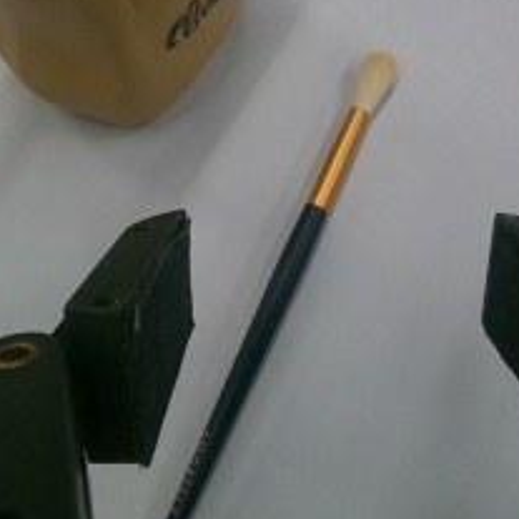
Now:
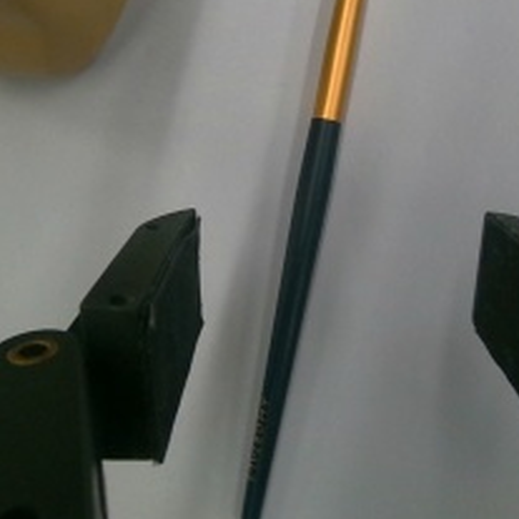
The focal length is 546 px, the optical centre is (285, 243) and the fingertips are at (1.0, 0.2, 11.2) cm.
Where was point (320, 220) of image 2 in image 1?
[297, 277]
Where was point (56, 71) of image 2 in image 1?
[121, 119]
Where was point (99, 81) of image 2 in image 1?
[147, 140]
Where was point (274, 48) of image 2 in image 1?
[288, 148]
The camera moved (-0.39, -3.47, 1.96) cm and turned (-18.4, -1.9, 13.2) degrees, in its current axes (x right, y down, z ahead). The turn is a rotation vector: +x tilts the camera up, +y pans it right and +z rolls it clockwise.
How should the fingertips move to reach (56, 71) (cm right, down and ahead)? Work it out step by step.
Match in image 1: (121, 119)
Lens distortion: small
Corrected for the turn = (121, 119) rotated by (18.4, 1.9, -13.2) degrees = (73, -37)
Disparity in y = -37 − 71 = -108 px
Pixels from centre = -37 − 243 = -280 px
Depth = (focal length × move down − pixels from centre × move ahead) ÷ disparity = (546 × (-3.47) − (-280) × 1.96) ÷ (-108) = (-1894.62 − (-548.8)) ÷ (-108) = -1345.82 ÷ (-108) = 12.5 cm
Right of the camera = (x − centre x) × depth ÷ focal length = (56 − 285) × 12.5 ÷ 546 = -5.2 cm
Down from the camera = (y − centre y) × depth ÷ focal length = (71 − 243) × 12.5 ÷ 546 = -3.9 cm
From the fingertips = (right, down, depth) − fingertips = (-5.2, -3.9, 12.5) − (1.0, 0.2, 11.2) = (-6.2, -4.1, 1.3) cm
If I closed now, would that point be between the fingertips? no
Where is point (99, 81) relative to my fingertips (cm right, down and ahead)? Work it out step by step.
Match in image 1: (147, 140)
Lens distortion: small
Corrected for the turn = (147, 140) rotated by (18.4, 1.9, -13.2) degrees = (108, -19)
Disparity in y = -19 − 81 = -100 px
Pixels from centre = -19 − 243 = -262 px
Depth = (focal length × move down − pixels from centre × move ahead) ÷ disparity = (546 × (-3.47) − (-262) × 1.96) ÷ (-100) = (-1894.62 − (-513.52)) ÷ (-100) = -1381.1 ÷ (-100) = 13.8 cm
Right of the camera = (x − centre x) × depth ÷ focal length = (99 − 285) × 13.8 ÷ 546 = -4.7 cm
Down from the camera = (y − centre y) × depth ÷ focal length = (81 − 243) × 13.8 ÷ 546 = -4.1 cm
From the fingertips = (right, down, depth) − fingertips = (-4.7, -4.1, 13.8) − (1.0, 0.2, 11.2) = (-5.7, -4.3, 2.6) cm
If I closed now, would that point be between the fingertips? no
